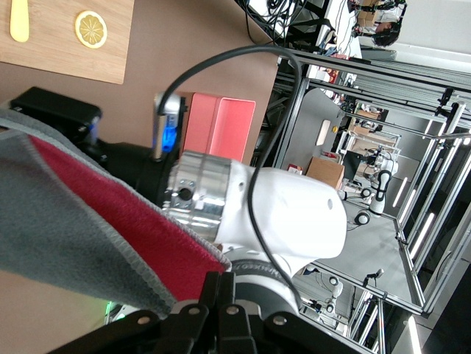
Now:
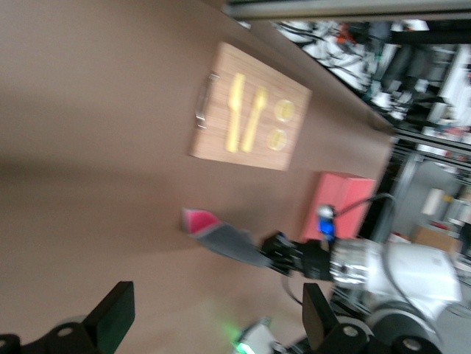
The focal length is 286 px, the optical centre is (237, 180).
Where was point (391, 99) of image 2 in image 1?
[271, 6]
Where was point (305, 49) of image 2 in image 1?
out of view
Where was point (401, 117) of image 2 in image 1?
[283, 32]
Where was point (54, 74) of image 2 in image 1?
out of view
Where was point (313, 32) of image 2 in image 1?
out of view
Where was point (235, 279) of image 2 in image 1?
hidden
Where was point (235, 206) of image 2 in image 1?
hidden
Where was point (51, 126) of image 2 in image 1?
out of view
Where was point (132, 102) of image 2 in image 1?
out of view
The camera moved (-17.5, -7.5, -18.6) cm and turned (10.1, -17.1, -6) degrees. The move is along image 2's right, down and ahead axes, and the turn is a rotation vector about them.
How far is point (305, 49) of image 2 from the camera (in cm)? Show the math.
Same point in image 1: out of view, so can't triangulate
Depth ≈ 74.6 cm
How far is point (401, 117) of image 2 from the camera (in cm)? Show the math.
Same point in image 1: (283, 32)
Lens distortion: small
Without the rotation = (283, 32) rotated by (-10.1, 17.1, 6) degrees = (385, 90)
Shift in y = 90 - 117 = -27 px
Pixels from centre = 90 - 180 = -90 px
Depth = (focal length × move down - pixels from centre × move ahead) / shift = (286 × (-7.5) - (-90) × (-18.6)) / (-27) = (-2145 - 1674) / (-27) = -3819 / (-27) = 141.4 cm
